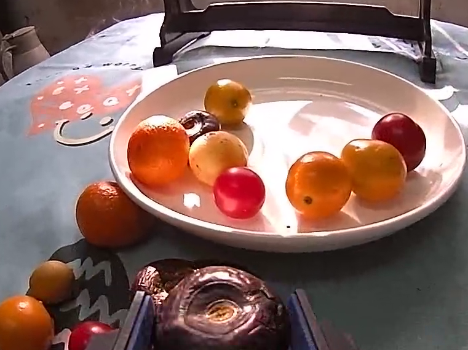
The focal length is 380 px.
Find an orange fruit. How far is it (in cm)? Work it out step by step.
Position in the image: (318, 180)
Opposite edges: (318, 151), (318, 218)
Apparent span = 218 - 151 = 67 px
Real span ≈ 3.6 cm
Distance = focal length × real span / apparent span = 380 × 3.6 / 67 = 20.4 cm
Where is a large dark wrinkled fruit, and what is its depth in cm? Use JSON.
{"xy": [222, 326], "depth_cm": 10.7}
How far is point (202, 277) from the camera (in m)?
0.122
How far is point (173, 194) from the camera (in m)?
0.245
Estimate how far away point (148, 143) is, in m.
0.230
